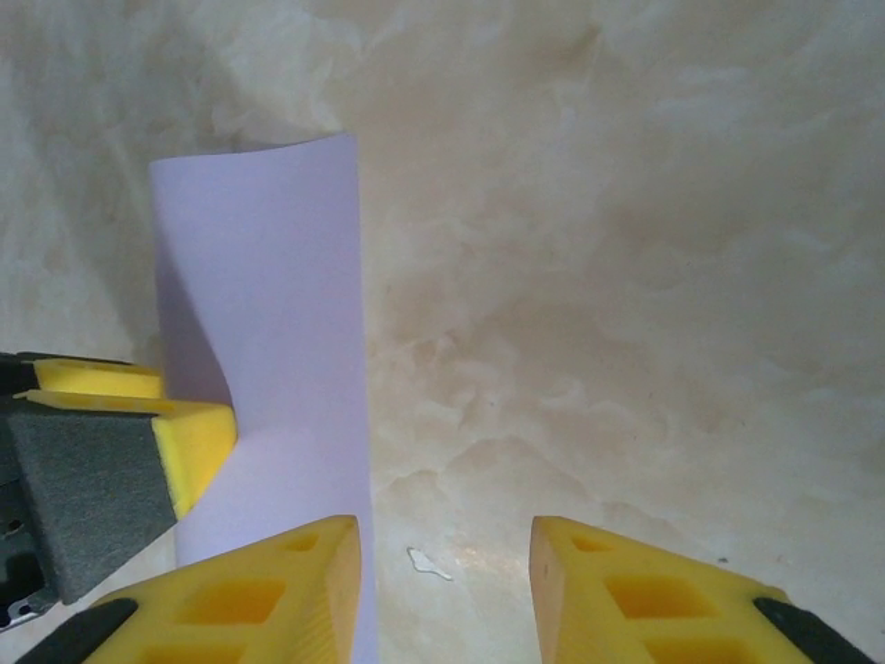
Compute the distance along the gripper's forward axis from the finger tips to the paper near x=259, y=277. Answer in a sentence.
For the fingertips to be even with the paper near x=259, y=277, the arm must advance 12.8 centimeters.

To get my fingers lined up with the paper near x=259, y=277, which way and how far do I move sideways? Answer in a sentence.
The off-center distance of the paper near x=259, y=277 from the gripper centerline is 7.0 centimeters to the left.

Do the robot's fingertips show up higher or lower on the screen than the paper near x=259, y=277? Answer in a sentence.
The robot's fingertips are lower in the picture.

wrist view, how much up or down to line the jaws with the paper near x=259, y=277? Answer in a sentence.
From the hand camera's perspective, the paper near x=259, y=277 is offset from the gripper centerline by 0.3 centimeters up.

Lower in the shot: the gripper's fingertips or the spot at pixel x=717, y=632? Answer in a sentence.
In the shot, the spot at pixel x=717, y=632 appears lower than the gripper's fingertips.

